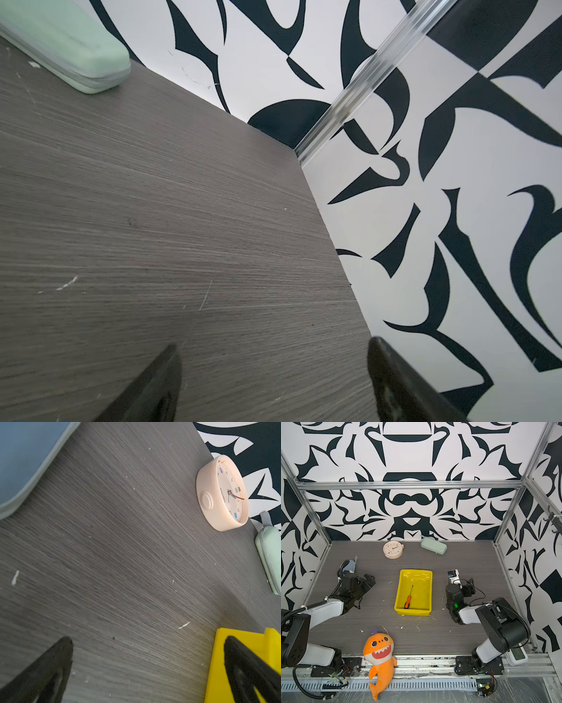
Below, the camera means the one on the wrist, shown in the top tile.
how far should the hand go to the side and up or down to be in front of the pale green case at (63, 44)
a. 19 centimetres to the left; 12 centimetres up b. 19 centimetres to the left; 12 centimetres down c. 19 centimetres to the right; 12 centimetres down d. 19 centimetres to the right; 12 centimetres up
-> a
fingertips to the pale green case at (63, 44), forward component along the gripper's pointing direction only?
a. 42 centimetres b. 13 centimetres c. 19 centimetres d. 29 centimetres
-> c
